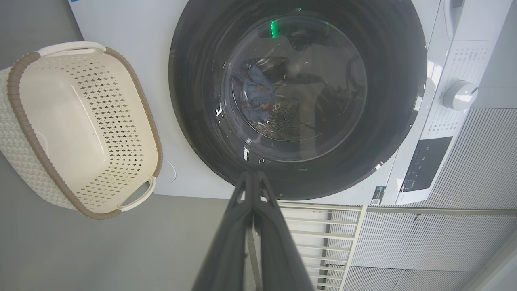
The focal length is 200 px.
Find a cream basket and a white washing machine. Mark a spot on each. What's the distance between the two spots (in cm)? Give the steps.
Cream basket: at (81, 148), depth ≈ 41.0 cm
White washing machine: at (289, 84), depth ≈ 40.7 cm
Offset across the image ≈ 46.8 cm
Depth offset = 41.0 - 40.7 = 0.3 cm
Distance = √(offset across the image² + depth offset²) = √(46.8² + 0.3²) = 46.8 cm
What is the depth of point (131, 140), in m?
0.45
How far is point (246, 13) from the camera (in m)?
0.32
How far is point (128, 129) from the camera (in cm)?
44.3
